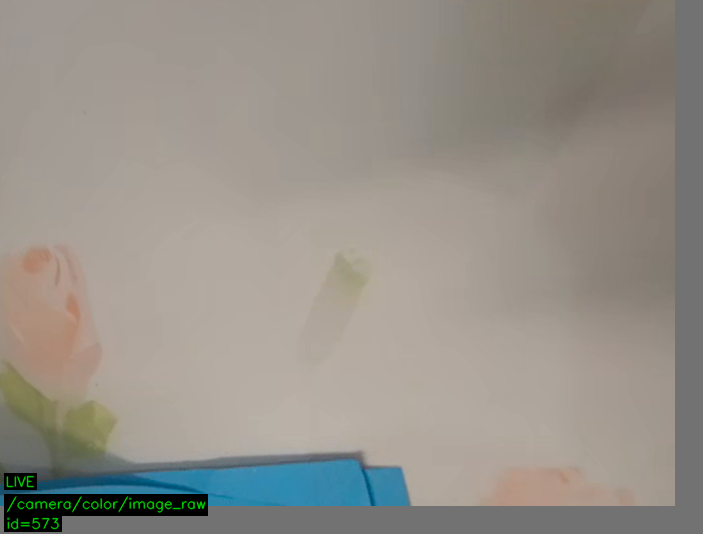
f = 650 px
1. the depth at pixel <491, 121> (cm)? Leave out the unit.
14.5
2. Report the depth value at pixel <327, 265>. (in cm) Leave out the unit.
16.2
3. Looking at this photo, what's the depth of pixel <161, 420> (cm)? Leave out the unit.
18.9
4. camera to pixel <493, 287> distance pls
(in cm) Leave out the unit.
15.0
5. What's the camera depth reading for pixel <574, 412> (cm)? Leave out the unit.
14.9
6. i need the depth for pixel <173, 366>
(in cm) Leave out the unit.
18.3
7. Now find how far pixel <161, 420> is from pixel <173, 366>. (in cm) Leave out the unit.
1.8
